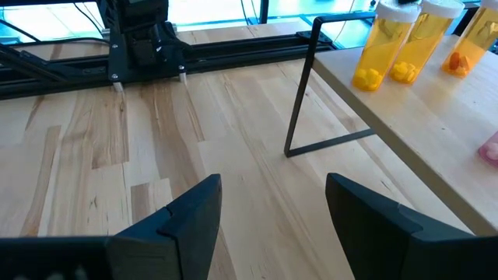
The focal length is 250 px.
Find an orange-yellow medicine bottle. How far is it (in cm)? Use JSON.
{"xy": [397, 16], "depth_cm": 16.0}
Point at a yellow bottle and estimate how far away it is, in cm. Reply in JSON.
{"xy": [479, 35], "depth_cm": 20.5}
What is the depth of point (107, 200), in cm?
28.0
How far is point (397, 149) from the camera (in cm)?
16.8
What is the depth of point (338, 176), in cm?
10.1
